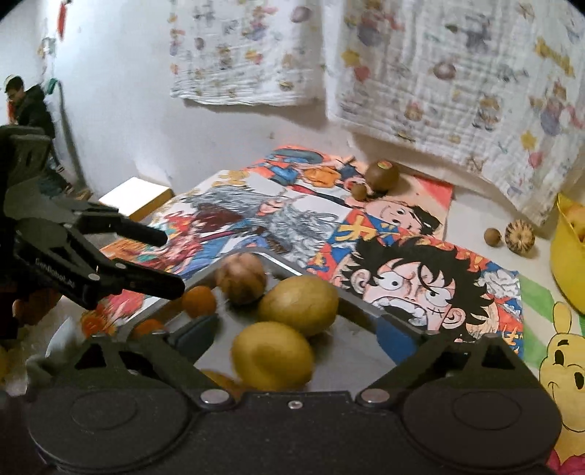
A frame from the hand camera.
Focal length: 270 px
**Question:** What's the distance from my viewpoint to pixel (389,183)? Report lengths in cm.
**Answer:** Around 42.4 centimeters.

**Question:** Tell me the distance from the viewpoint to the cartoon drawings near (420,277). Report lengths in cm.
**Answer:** Roughly 29.0 centimeters from the viewpoint.

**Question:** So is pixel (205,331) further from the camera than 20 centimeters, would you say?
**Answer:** no

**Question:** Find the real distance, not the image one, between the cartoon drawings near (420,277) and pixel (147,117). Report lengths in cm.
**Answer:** The distance is about 104.0 centimeters.

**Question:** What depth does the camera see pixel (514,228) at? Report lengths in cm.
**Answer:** Pixel (514,228) sits about 30.7 centimeters away.

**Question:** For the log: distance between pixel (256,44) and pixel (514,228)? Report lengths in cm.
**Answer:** 59.0 centimeters

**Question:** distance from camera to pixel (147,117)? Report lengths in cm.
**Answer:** Pixel (147,117) sits about 83.3 centimeters away.

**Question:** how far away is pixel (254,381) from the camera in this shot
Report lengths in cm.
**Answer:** The depth is 17.5 centimeters.

